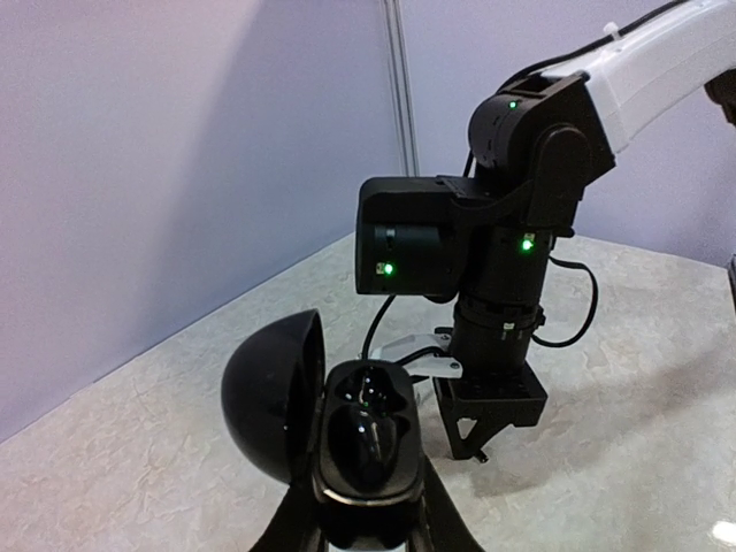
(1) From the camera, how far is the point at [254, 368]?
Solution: 7.0cm
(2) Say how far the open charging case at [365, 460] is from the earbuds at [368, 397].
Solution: 2.0cm
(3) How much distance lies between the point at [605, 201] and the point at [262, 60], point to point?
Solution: 66.6cm
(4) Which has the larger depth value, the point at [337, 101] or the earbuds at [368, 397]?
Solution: the point at [337, 101]
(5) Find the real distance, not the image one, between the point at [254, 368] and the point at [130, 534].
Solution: 33.9cm
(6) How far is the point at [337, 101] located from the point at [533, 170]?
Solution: 61.1cm
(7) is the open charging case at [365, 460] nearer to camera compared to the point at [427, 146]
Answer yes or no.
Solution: yes
